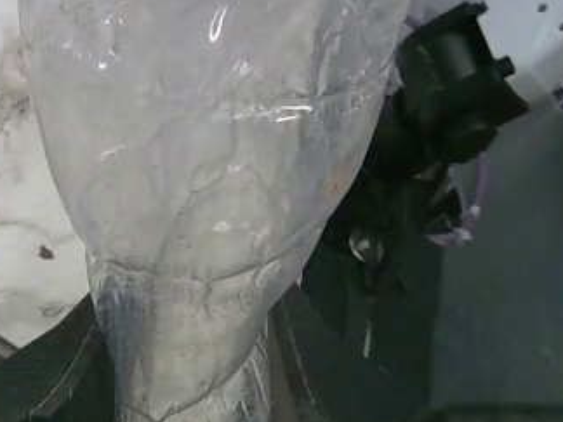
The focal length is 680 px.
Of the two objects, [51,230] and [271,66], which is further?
[51,230]

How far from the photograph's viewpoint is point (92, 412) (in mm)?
88

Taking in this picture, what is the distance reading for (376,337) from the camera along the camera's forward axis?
1.603 feet

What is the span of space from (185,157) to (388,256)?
1.461 ft

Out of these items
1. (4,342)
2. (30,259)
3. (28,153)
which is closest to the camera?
(4,342)

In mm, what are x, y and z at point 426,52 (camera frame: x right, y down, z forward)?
(96, -106, 463)

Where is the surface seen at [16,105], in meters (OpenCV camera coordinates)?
(-0.164, -0.065, 0.408)

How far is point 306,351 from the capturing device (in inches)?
3.85

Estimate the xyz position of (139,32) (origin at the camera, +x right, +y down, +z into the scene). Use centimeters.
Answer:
(-1.9, -2.3, 8.7)

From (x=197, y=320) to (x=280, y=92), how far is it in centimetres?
3.5

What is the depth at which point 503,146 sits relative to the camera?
697mm

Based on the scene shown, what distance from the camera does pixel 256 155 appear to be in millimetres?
91

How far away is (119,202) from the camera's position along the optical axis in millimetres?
94

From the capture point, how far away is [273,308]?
122mm

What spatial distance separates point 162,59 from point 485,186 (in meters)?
0.598

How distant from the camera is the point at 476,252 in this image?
598 mm

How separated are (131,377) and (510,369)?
49.4 cm

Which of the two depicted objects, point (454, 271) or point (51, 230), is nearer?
point (51, 230)

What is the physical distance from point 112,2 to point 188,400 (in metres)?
0.059

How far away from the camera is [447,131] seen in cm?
46.2

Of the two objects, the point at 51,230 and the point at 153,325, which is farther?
the point at 51,230

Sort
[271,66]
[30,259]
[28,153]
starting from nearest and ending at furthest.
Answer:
[271,66] → [30,259] → [28,153]

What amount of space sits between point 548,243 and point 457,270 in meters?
0.141
